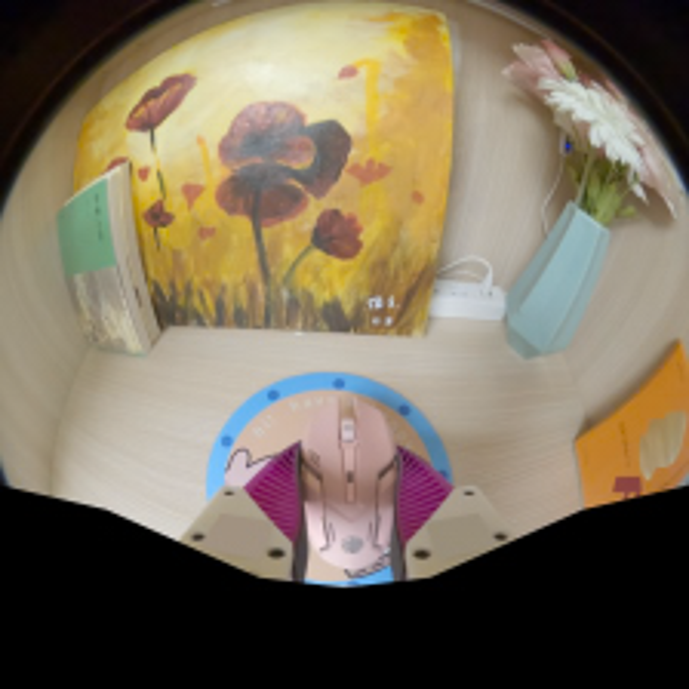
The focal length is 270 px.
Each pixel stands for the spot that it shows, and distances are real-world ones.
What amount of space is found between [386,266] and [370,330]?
7.7cm

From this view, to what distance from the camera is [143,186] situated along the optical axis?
0.185 m

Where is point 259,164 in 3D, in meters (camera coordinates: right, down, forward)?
(-0.074, -0.155, 0.186)

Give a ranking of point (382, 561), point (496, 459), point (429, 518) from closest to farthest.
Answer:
point (429, 518), point (382, 561), point (496, 459)

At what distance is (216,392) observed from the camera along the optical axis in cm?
25.5

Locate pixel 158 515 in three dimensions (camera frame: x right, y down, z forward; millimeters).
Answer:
(-176, 162, 162)

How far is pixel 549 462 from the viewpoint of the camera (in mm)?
203

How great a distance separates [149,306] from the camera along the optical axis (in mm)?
272

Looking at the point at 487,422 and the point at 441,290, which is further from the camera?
the point at 441,290

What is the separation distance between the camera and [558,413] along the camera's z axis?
240mm

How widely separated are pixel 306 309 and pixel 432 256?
13.8 centimetres

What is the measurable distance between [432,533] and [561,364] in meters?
0.354

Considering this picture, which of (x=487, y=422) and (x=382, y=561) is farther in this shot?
(x=487, y=422)

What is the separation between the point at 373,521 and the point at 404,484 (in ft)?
0.092

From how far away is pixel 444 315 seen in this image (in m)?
0.331

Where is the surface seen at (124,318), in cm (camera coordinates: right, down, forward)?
(-26.9, -3.1, 24.3)

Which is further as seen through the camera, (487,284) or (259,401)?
(487,284)

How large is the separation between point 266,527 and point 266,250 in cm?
23.0

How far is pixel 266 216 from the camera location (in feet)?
0.715

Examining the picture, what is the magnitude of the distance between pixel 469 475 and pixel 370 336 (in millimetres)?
183

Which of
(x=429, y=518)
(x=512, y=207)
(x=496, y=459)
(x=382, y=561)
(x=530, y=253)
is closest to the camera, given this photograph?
(x=429, y=518)

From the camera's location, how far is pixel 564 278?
19.5 cm

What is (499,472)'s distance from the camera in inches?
8.06
